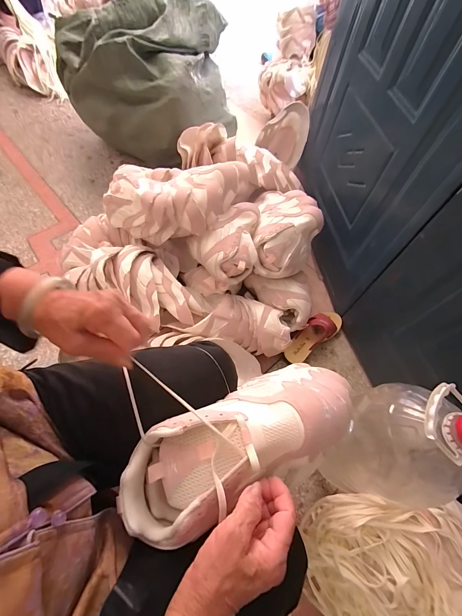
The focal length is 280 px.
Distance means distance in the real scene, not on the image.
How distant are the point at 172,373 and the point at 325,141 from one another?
86.0 cm

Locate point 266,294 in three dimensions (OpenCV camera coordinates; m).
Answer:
(0.101, -0.038, 0.814)

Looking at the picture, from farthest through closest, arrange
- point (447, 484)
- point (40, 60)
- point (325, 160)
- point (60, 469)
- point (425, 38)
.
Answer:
1. point (40, 60)
2. point (325, 160)
3. point (425, 38)
4. point (447, 484)
5. point (60, 469)

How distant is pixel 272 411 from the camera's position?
31.0 centimetres

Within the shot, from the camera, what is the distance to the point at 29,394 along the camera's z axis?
1.026 feet

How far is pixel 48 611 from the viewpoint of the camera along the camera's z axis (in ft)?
0.729

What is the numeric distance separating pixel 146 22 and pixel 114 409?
112.3 centimetres

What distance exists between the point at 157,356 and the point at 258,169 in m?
0.720

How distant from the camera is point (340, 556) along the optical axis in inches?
18.91

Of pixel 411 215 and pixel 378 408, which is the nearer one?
pixel 378 408

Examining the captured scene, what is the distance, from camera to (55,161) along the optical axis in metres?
1.180

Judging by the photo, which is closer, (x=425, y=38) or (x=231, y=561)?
(x=231, y=561)

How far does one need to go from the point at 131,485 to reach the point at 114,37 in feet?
3.559

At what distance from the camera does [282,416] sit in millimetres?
301

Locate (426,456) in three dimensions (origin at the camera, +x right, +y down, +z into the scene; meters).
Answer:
(0.290, 0.220, 0.420)

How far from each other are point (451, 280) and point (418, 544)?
1.527 ft

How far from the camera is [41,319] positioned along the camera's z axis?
0.856 ft

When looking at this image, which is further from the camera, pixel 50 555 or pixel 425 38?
pixel 425 38

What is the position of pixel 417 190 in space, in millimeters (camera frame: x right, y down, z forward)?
(361, -228, 546)

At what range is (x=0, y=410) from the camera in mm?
278

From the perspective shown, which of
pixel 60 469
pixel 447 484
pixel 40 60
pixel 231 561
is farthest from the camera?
pixel 40 60

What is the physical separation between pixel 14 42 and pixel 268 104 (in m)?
1.281

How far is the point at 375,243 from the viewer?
2.260ft
